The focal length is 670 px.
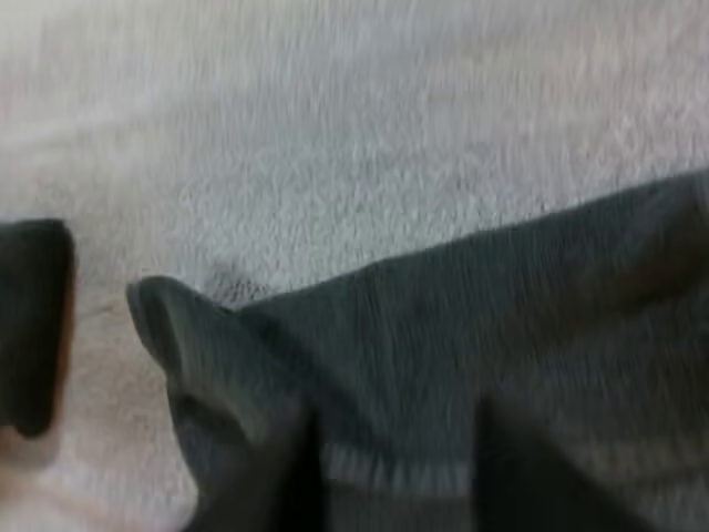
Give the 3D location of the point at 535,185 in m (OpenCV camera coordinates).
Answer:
(0.068, -0.036, 0.265)

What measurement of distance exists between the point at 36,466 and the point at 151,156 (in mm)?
216

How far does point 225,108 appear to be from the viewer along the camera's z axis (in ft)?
1.27

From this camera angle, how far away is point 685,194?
0.769 ft

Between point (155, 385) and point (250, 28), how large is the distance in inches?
8.23

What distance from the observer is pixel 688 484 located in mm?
214

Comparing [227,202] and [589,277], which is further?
[227,202]

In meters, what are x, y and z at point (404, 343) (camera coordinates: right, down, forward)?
(0.017, 0.027, 0.278)

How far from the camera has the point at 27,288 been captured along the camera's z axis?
42.9 centimetres

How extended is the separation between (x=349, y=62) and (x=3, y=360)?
281 mm

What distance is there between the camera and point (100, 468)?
404 mm

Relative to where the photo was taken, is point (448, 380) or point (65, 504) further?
point (65, 504)

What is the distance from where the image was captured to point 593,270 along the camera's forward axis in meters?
0.24

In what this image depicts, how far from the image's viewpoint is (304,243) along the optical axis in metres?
0.34

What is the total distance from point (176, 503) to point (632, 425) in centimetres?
24.4

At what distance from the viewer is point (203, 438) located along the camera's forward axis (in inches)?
13.25

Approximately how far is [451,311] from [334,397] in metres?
0.07

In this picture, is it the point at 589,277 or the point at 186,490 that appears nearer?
the point at 589,277

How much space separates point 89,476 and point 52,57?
0.31 metres

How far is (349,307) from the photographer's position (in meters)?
0.30

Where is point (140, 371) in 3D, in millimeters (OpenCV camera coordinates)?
(-130, 56, 397)
